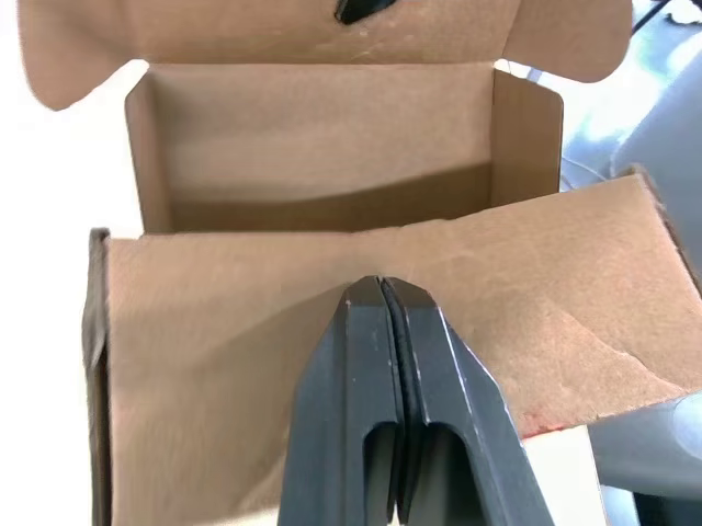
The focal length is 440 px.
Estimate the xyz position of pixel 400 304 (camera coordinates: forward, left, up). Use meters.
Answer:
(0.080, -0.009, -0.007)

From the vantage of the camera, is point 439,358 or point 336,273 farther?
point 336,273

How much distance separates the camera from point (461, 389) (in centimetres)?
6.3

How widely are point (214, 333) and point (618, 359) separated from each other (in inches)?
3.59

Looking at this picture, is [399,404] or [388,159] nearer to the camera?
[399,404]

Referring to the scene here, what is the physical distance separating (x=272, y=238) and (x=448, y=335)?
0.056 metres

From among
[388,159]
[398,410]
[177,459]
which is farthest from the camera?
[388,159]

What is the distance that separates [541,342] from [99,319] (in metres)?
0.100

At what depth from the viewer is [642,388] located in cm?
9.7

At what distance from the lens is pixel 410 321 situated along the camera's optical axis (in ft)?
0.243

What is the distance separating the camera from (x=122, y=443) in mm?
86

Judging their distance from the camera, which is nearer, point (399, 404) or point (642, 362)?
point (399, 404)

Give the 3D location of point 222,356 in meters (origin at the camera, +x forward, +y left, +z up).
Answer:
(0.092, 0.027, -0.020)

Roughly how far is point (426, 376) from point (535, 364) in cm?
4.4

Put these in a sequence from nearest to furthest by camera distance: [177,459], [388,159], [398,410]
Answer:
[398,410] < [177,459] < [388,159]

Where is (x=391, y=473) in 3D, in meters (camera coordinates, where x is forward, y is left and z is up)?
(0.062, -0.006, -0.030)

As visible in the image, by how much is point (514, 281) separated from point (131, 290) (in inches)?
3.57

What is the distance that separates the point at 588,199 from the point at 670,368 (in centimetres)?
4.8

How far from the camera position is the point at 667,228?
11.9cm

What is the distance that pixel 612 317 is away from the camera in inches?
4.02

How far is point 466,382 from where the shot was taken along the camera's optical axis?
6.4cm

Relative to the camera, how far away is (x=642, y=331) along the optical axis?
10.2 cm

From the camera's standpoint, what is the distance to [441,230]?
4.58 inches
